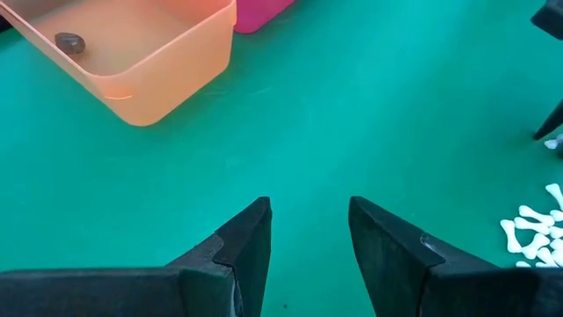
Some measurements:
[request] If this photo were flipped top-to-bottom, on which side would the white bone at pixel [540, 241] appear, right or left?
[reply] Right.
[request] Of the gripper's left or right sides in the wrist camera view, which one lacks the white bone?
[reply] Left.
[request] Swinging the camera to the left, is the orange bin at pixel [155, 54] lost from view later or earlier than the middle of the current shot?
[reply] Later.
